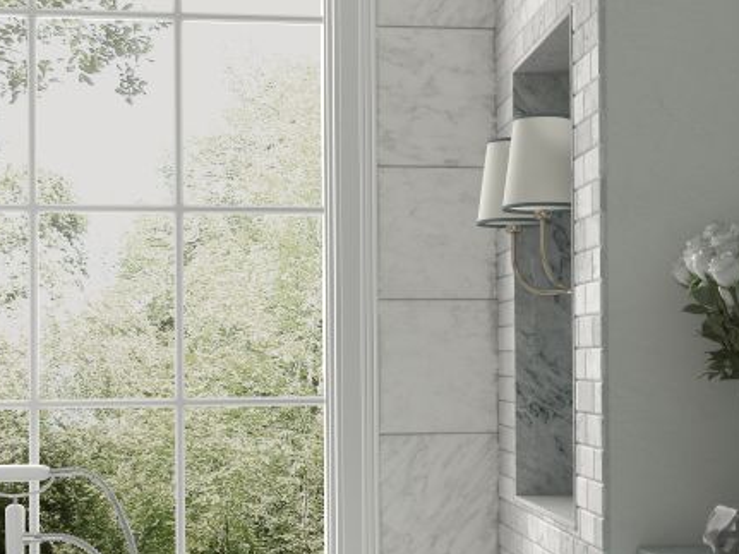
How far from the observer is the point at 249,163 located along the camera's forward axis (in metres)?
9.25

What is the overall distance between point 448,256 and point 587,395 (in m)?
1.15

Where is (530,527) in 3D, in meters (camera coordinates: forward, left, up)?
(3.68, -0.40, -0.61)

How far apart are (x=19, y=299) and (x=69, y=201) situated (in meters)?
0.64

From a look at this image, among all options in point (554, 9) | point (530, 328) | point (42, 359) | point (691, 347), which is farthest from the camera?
point (42, 359)

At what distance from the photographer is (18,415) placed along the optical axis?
9.05 meters

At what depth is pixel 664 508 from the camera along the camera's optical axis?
2.96 meters

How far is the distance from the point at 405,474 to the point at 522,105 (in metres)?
1.04

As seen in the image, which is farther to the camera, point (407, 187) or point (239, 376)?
point (239, 376)

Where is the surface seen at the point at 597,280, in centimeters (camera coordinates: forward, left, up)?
(301, -46, -1)

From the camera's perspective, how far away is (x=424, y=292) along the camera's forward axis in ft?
13.6

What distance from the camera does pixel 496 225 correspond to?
382 cm

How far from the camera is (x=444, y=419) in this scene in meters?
4.14

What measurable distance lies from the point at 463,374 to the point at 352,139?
0.71 meters

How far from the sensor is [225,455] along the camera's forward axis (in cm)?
914

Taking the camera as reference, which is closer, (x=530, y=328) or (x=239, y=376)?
(x=530, y=328)

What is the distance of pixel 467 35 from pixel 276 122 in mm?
5145

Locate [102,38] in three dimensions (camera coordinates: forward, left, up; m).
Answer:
(9.22, 1.58, 1.41)

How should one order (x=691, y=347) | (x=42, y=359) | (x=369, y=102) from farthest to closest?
(x=42, y=359)
(x=369, y=102)
(x=691, y=347)

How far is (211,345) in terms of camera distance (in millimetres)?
9170

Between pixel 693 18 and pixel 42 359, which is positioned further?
pixel 42 359

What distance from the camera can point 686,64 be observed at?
3.01 m

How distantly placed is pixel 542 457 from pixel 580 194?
0.96m
